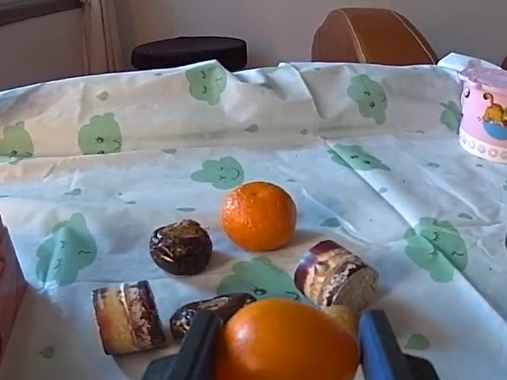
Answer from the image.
Q1. If objects in the photo were listed from top to bottom, which of the pink cartoon cup or the mandarin near column 258, row 215 would come later?
A1. The mandarin

Q2. A rope from the camera is just long enough to reach the mandarin near column 258, row 215. Would it reach the pink cartoon cup too?
A2. No

Q3. If the pink cartoon cup were turned to face the mandarin near column 258, row 215, would it be facing to the right or left in the photo?
A3. Left

Q4. A robot ignoring depth compares the image sizes of the pink cartoon cup and the smooth orange fruit near column 284, row 357. Would it overestimate or underestimate the true size of the smooth orange fruit near column 284, row 357 relative to the pink cartoon cup?
A4. Overestimate

Q5. If the gripper ignored the item closer to the image's bottom edge, which of the smooth orange fruit near column 284, row 357 or the pink cartoon cup would it pick?
A5. The pink cartoon cup

Q6. If a marble started at the pink cartoon cup and rolled straight toward the left edge of the photo, would it cross the photo's centre line?
A6. Yes

